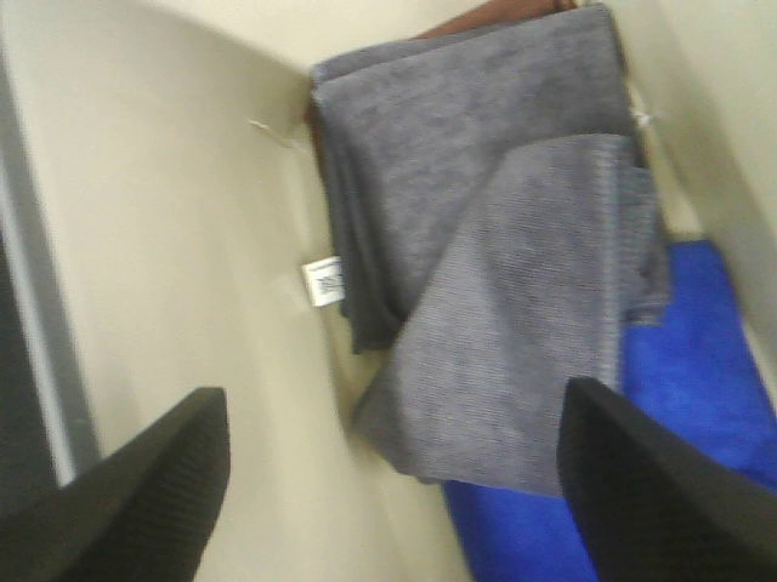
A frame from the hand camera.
Of the brown cloth at pixel (486,18) and the blue cloth at pixel (680,400), the manipulator's fingertips sit nearer to the blue cloth.
The arm's lateral step to align the jaws with the tag at pixel (323,279) is 3.4 cm left.
In the pointing direction, the distance still to close between the jaws and the tag at pixel (323,279) is 23.9 cm.
